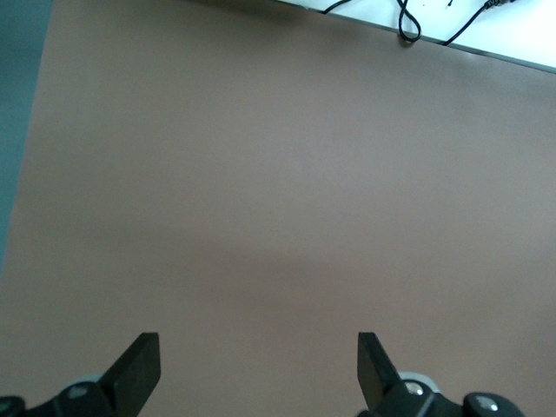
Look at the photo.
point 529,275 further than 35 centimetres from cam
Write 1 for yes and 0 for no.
1
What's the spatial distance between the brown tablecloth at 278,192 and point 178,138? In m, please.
Best guess: 0.203 metres.
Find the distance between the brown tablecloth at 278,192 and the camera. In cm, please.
I'd say 60.8 centimetres.
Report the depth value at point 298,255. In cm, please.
Depth: 61.4 centimetres.
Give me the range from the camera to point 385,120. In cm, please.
Looks like 60.6 centimetres.
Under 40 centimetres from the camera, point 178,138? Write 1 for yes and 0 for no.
0
